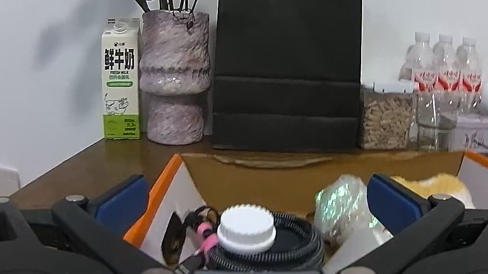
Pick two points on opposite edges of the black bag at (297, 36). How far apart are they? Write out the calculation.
True span ≈ 25.5 cm
Edge pixels: (216, 34), (361, 39)
Span in the image = sqrt((361 - 216)^2 + (39 - 34)^2) = 145 px
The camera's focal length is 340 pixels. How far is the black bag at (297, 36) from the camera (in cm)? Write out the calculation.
Depth = focal length * true span / span in the image = 340 * 25.5 / 145 = 59.8 cm
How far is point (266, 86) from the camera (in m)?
0.603
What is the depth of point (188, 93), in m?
0.606
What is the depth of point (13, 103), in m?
0.747
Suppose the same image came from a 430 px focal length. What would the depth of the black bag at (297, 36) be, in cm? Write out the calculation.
Depth = focal length * true span / span in the image = 430 * 25.5 / 145 = 75.6 cm
